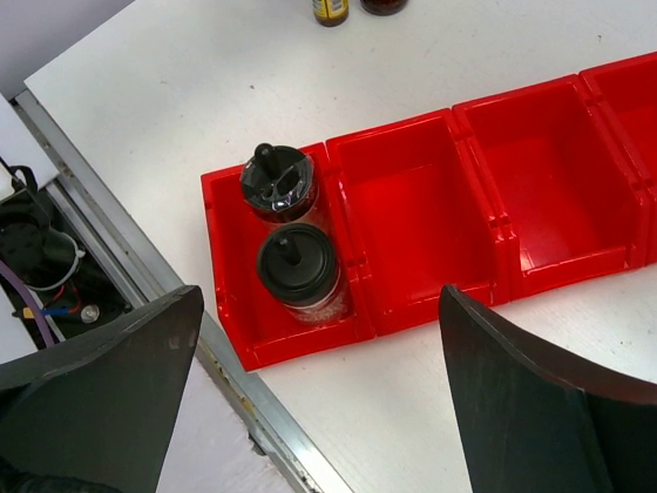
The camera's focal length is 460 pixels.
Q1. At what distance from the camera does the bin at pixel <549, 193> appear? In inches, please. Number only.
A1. 17.9

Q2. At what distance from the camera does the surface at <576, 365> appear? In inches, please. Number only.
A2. 3.4

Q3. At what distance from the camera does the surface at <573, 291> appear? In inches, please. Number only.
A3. 16.5

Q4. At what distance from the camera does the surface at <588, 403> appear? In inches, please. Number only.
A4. 2.5

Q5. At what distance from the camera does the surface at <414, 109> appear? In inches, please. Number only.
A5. 20.3

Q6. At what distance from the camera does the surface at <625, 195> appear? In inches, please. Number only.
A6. 14.8

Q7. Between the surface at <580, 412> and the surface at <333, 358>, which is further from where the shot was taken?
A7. surface at <333, 358>

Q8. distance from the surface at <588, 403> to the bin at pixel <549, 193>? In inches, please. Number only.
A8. 17.4

